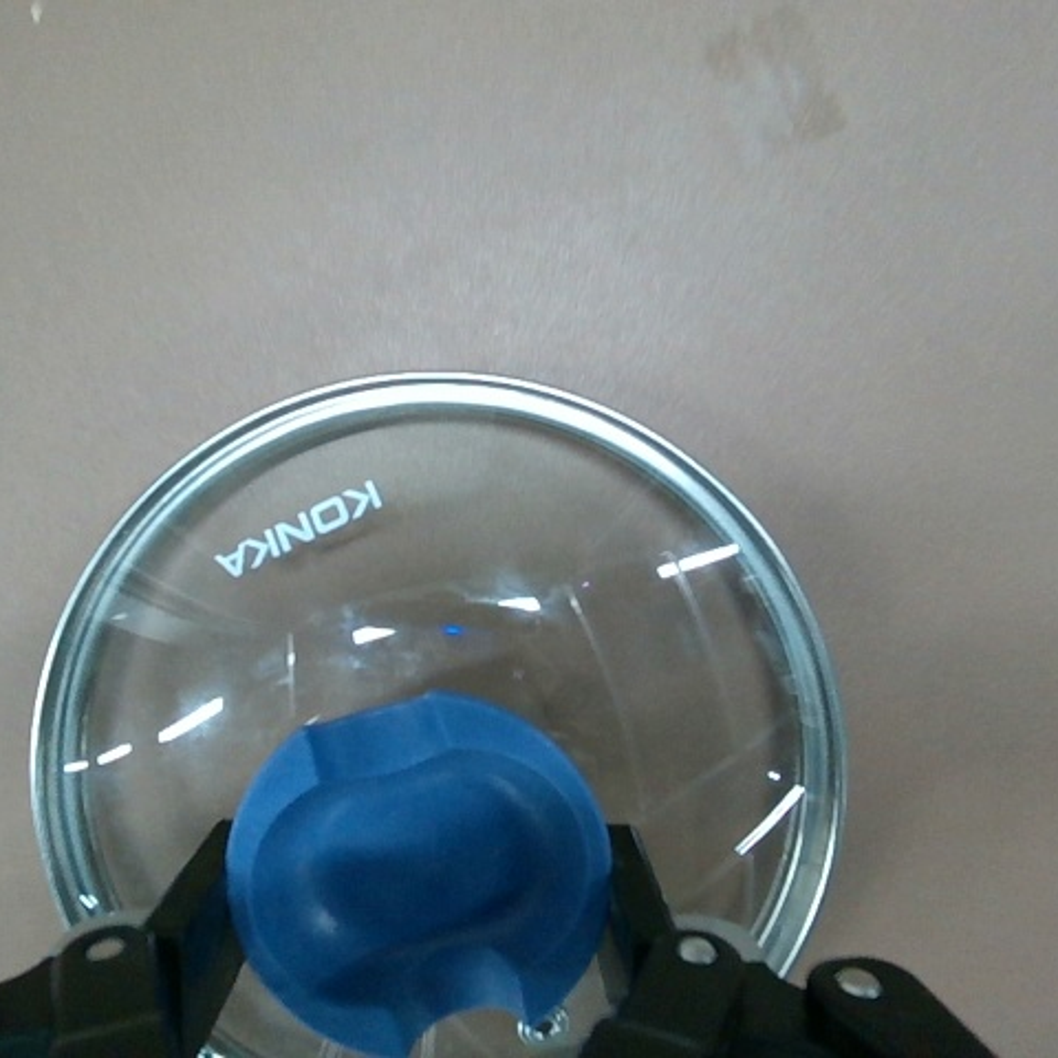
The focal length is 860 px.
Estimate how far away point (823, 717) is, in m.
0.166
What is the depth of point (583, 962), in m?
0.123
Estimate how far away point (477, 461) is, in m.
0.174
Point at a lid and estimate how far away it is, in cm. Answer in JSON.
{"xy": [400, 538], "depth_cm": 17.5}
